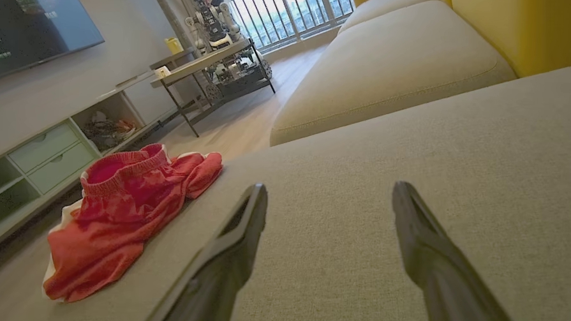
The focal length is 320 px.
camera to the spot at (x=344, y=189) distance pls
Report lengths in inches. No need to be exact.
~13 inches.

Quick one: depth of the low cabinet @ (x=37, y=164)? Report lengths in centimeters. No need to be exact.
~206 centimeters.

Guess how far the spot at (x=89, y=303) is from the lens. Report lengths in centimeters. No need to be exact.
~39 centimeters.

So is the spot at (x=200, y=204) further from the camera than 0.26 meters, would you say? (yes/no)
Yes.

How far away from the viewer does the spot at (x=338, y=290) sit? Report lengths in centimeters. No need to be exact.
~24 centimeters.

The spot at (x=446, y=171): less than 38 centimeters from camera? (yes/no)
Yes.

